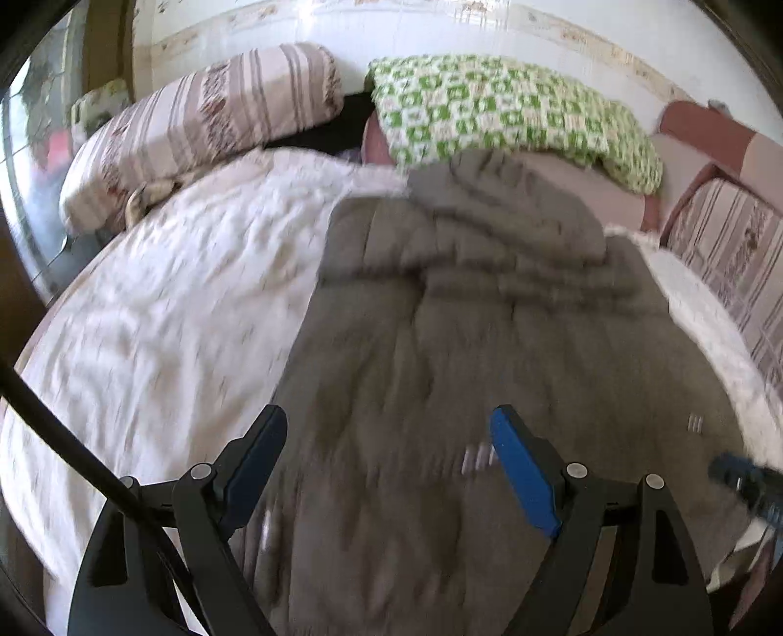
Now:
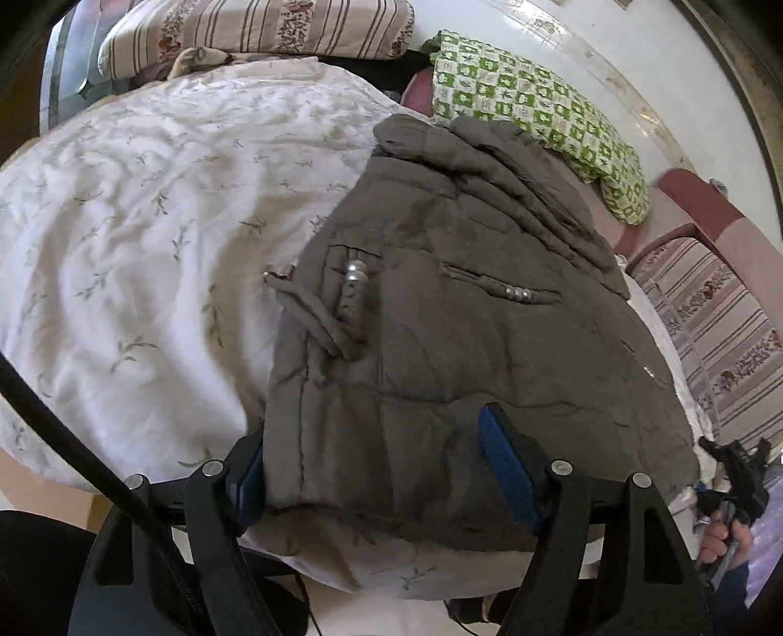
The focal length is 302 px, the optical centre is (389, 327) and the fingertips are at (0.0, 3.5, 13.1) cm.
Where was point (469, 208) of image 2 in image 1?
[426, 332]
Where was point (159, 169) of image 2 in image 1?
[122, 399]
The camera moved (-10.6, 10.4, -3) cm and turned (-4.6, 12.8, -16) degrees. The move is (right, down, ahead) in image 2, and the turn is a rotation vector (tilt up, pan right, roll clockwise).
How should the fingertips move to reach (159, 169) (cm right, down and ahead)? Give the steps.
Same point in image 1: (122, 399)
Lens distortion: too large to triangulate
Estimated depth ~ 16.3 cm
Right of the camera ~ -18.4 cm
Down from the camera ~ -12.6 cm
From the fingertips = (right, down, depth) - fingertips = (-18.4, -12.6, 16.3) - (0.0, 3.5, 13.1) = (-18.4, -16.1, 3.2) cm
Would closing now pinch that exact spot? no
